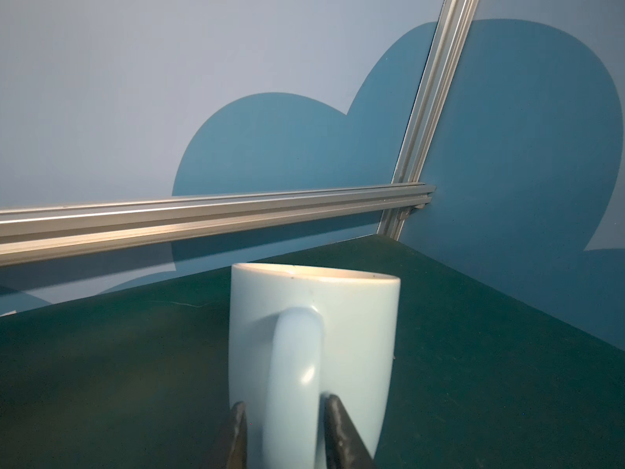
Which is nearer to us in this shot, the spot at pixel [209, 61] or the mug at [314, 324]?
The mug at [314, 324]

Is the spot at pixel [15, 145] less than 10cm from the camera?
No

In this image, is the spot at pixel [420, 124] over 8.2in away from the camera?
Yes

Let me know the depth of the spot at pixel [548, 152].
39.9cm

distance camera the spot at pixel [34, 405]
13.7cm

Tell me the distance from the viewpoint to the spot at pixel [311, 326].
8.0cm

